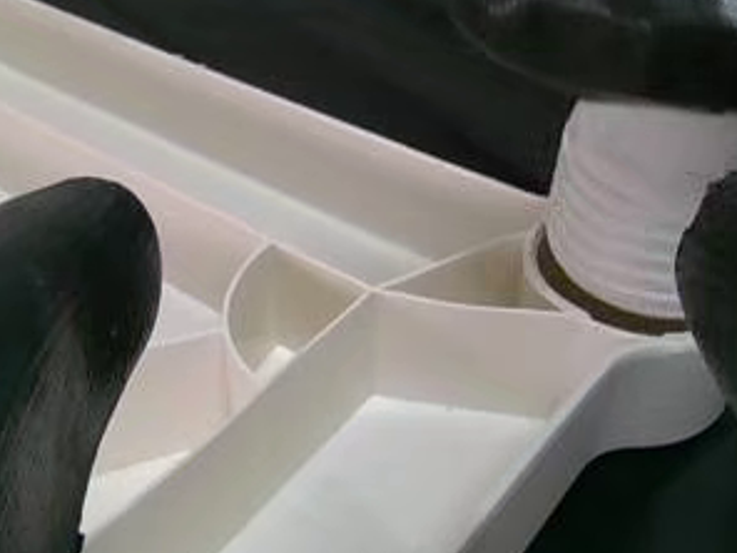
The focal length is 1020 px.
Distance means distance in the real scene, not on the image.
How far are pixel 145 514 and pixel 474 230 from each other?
0.386 feet

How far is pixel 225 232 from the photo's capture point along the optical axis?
267mm

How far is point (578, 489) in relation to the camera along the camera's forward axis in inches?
9.02

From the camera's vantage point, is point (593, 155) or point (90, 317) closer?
point (90, 317)

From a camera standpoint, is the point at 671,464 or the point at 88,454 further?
the point at 671,464

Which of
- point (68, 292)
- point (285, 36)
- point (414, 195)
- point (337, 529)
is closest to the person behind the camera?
point (68, 292)

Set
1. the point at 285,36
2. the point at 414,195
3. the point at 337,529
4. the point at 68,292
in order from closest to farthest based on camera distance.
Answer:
the point at 68,292, the point at 337,529, the point at 414,195, the point at 285,36

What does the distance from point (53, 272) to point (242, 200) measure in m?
0.23

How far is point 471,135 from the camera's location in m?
0.33

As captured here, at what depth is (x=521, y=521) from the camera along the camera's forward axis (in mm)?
205

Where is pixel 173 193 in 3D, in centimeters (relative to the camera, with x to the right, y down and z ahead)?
(-5.5, -2.3, 28.1)

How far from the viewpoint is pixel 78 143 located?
1.000 feet

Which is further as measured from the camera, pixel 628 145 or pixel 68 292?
pixel 628 145

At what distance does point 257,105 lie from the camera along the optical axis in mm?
307

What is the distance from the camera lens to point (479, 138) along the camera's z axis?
1.085 feet

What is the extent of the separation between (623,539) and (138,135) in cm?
19.7

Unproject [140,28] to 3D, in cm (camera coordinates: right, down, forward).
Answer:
(-8.9, -9.7, 38.5)

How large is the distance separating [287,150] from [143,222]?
0.672 ft

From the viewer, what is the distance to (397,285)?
0.798 feet

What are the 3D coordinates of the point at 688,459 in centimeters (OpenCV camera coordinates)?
(7.2, 4.1, 23.4)

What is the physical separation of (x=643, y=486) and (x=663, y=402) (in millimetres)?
19

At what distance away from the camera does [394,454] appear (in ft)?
0.75

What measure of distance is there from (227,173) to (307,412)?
11.2 cm
